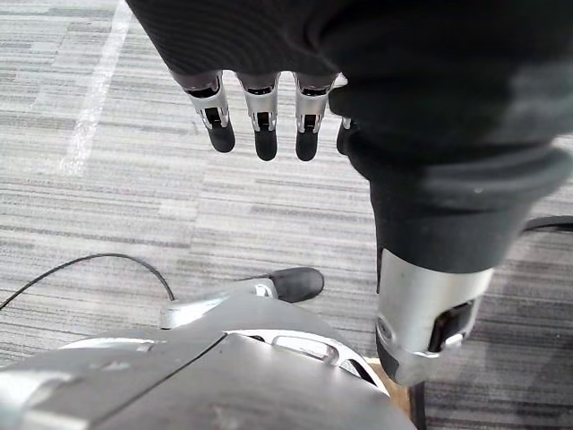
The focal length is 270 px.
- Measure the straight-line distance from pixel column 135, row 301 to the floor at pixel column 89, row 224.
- 201 mm
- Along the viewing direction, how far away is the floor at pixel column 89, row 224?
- 580 mm
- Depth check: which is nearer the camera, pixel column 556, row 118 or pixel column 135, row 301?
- Pixel column 556, row 118
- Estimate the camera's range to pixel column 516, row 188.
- 55 mm
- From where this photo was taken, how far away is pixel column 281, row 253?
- 562 mm
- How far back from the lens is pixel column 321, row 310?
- 532 mm
